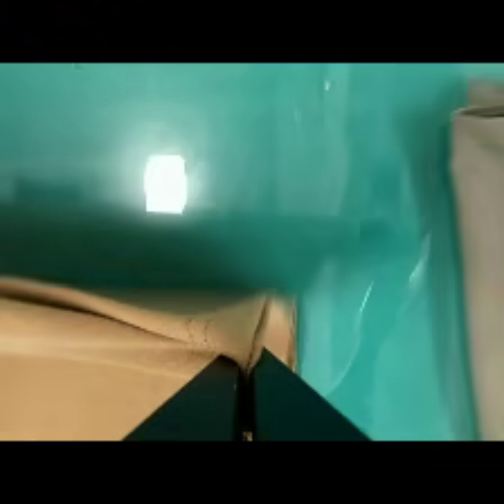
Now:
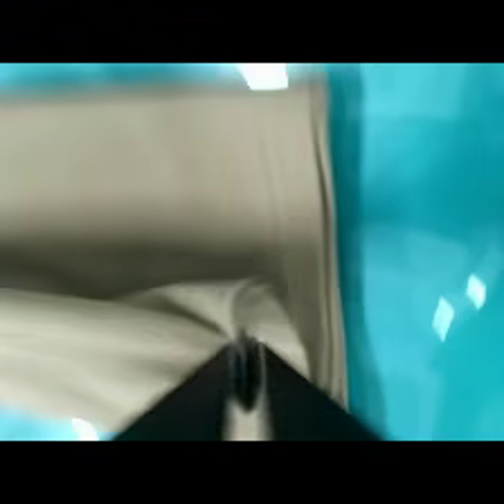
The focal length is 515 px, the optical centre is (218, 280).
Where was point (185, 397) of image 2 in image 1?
on the gripper
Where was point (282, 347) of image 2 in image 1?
[227, 338]
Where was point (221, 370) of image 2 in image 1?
on the gripper
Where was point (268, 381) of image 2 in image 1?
on the gripper
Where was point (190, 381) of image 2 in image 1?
on the gripper
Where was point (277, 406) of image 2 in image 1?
on the gripper
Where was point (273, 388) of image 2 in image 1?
on the gripper
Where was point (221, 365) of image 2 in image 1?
on the gripper
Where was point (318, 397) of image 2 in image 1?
on the gripper
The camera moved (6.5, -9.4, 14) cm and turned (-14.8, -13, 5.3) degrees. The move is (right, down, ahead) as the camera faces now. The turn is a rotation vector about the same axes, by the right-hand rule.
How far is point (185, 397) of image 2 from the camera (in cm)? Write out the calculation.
Same point in image 1: it moves with the camera, so can't triangulate
Depth ≈ 12.3 cm
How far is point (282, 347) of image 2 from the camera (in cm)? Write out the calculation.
Same point in image 1: (227, 338)
Lens distortion: small
With the camera's turn undone = (227, 338) rotated by (14.8, 13, -5.3) degrees = (347, 197)
Disparity in y = 197 - 347 = -150 px
Pixels from centre = 197 - 280 = -83 px
Depth = (focal length × move down - pixels from centre × move ahead) / disparity = (515 × (-9.4) - (-83) × 14) / (-150) = (-4841 - (-1162)) / (-150) = -3679 / (-150) = 24.5 cm
